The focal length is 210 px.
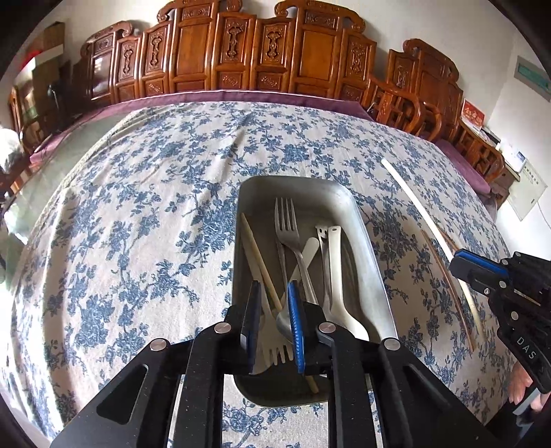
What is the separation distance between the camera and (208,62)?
84.7 centimetres

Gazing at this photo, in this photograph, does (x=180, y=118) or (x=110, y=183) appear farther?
(x=180, y=118)

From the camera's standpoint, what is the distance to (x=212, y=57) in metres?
0.83

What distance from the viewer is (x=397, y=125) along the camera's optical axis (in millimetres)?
720

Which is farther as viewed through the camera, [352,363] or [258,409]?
[258,409]

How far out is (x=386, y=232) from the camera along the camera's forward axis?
265 mm

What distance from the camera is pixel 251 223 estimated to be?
23.9cm

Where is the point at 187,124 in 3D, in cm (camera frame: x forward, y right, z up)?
(40.2, -19.8, 24.7)

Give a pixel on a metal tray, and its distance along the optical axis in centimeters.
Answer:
(372, 263), 17.1 centimeters

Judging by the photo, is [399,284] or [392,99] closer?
[399,284]

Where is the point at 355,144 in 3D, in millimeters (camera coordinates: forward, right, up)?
(419, 181, 202)

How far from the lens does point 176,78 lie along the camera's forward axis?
88.5cm

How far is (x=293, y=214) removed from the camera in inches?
9.73

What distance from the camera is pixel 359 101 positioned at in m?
1.01

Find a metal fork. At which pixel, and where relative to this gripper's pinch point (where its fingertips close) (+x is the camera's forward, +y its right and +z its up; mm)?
(286,221), offset (112, 13, 50)

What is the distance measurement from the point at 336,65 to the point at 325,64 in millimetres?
66

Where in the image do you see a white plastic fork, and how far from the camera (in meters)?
[272,345], 0.153 meters

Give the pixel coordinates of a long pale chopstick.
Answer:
(423,211)

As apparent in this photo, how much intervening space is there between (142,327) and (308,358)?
0.17 meters

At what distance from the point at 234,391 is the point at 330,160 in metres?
0.37

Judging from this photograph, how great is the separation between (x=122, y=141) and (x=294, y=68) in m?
0.99
